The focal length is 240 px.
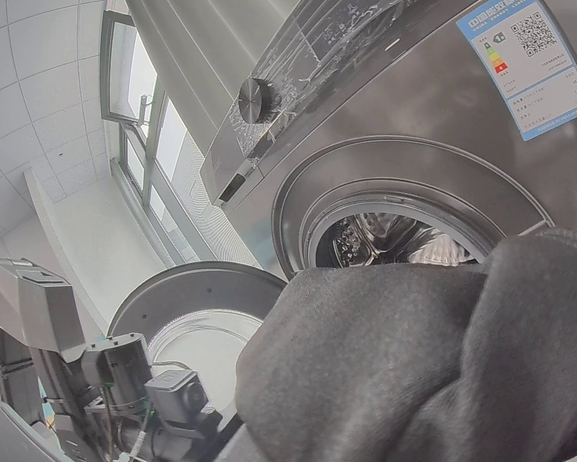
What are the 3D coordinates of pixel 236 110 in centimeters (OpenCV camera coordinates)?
(-8.4, -17.9, 34.1)

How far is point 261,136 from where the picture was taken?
314mm

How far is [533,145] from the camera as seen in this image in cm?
12.1

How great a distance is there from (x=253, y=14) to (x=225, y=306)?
2.959 feet

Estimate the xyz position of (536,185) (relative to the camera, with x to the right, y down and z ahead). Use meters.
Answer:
(0.204, -0.035, 0.133)

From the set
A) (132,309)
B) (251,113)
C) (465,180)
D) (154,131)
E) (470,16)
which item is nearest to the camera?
(470,16)

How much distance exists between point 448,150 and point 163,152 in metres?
2.750

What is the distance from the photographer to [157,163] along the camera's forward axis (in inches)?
101.42

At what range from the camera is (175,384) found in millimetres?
147

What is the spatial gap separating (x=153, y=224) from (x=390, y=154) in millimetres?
3907

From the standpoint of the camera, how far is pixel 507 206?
163mm

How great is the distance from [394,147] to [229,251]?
2391 mm

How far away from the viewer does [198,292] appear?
1.375 feet

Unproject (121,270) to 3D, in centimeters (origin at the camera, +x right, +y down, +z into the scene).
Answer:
(-245.9, 59.7, 322.7)

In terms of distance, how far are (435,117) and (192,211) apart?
2.699m

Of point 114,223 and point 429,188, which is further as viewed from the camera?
point 114,223

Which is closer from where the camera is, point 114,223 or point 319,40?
point 319,40

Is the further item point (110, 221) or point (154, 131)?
point (110, 221)

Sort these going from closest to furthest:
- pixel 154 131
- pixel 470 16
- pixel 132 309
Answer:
pixel 470 16 → pixel 132 309 → pixel 154 131

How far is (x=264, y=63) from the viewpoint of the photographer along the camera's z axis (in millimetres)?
261

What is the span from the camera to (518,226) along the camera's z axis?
16.4 cm

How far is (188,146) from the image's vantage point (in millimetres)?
2012

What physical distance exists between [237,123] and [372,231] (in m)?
0.483
